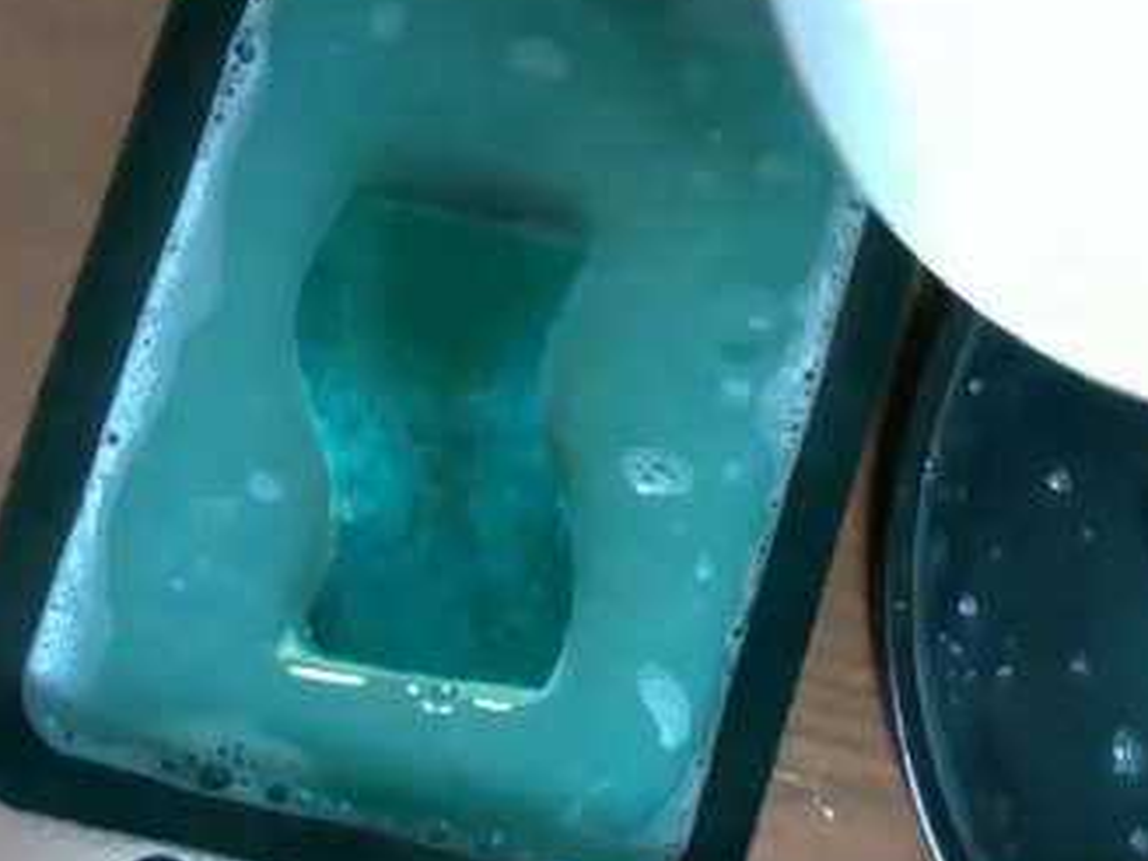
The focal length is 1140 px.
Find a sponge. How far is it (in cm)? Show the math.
Position in the image: (435, 435)
Edges: (425, 674), (440, 209)
Apparent span = √((440 − 425)² + (674 − 209)²) = 465 px
Real span ≈ 12.1 cm
Depth = focal length × real span / apparent span = 1140 × 12.1 / 465 = 29.7 cm
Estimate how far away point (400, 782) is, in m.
0.30
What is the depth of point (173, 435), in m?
0.29
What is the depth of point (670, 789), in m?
0.31
